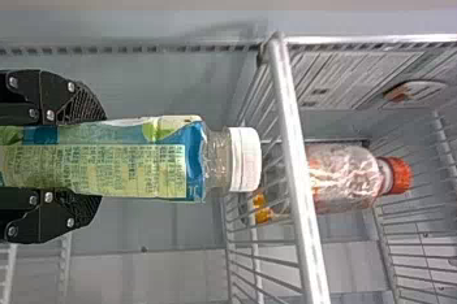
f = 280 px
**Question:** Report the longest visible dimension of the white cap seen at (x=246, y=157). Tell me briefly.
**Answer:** About 0.033 m.

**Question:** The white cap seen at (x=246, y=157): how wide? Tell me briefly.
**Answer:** Probably around 0.016 m.

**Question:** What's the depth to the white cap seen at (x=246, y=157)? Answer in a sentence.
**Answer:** The depth is 0.142 m.

